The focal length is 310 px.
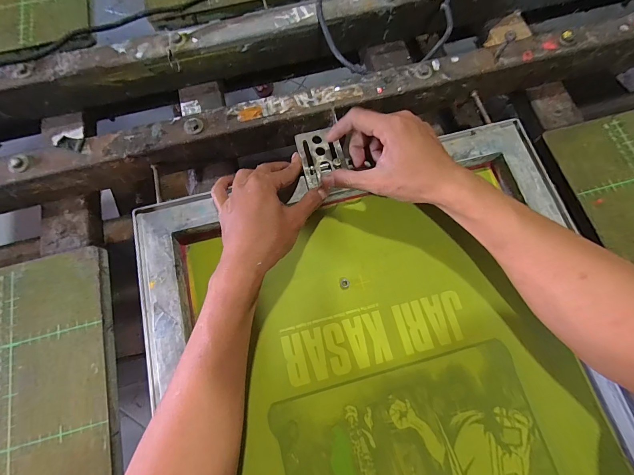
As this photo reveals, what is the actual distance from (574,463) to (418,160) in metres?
0.330

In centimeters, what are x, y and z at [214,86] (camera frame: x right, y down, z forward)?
(-15.2, -22.4, 45.4)

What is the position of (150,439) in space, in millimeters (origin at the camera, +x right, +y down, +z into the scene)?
(-127, 154, 233)

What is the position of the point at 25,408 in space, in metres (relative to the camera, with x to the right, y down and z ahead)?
(-0.301, 0.176, 0.315)

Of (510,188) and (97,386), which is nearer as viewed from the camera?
(97,386)

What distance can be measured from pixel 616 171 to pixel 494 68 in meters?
0.201

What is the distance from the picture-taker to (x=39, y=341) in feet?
1.096

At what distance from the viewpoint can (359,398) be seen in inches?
12.38

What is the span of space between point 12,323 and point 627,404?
63.8 centimetres

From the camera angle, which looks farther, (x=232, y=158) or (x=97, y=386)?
(x=232, y=158)

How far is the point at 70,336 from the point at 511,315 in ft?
1.587

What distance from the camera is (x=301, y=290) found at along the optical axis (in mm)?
347

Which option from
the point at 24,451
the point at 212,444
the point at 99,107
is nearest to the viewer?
the point at 212,444

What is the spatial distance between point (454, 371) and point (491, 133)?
0.282m

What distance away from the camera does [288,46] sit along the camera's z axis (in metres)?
0.437

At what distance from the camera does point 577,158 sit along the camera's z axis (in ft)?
1.275

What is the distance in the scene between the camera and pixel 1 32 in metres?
0.468

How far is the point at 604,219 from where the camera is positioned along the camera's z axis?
36.4 cm

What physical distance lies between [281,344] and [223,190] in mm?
182

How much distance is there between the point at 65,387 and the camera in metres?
0.317

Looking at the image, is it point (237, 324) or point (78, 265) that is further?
point (78, 265)

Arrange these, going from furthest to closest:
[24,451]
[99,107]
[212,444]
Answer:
[99,107]
[24,451]
[212,444]

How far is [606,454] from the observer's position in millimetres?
298
